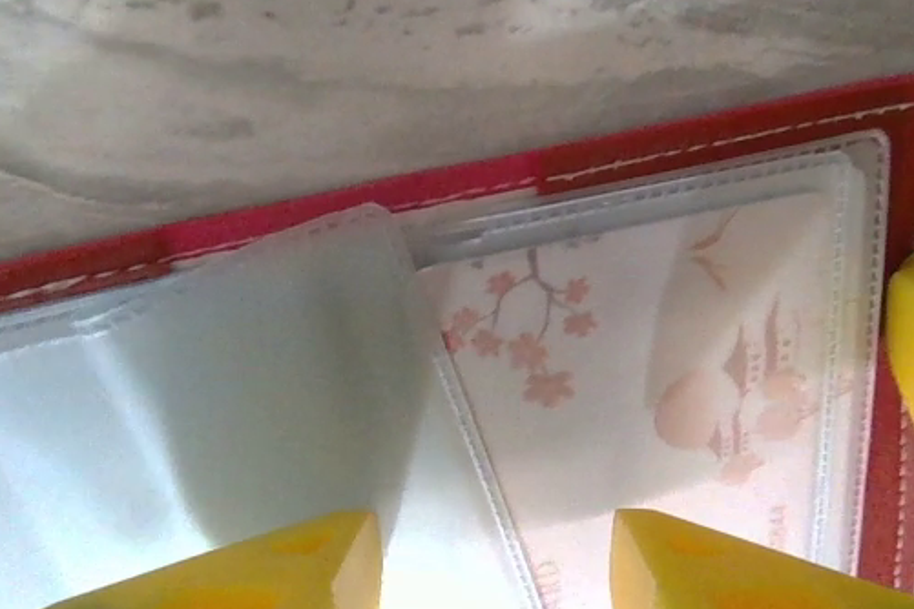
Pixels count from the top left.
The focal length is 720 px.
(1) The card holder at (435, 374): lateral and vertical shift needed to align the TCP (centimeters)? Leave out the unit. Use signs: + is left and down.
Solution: (0.7, -2.4)
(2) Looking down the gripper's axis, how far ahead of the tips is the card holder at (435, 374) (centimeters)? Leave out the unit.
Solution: 0.5
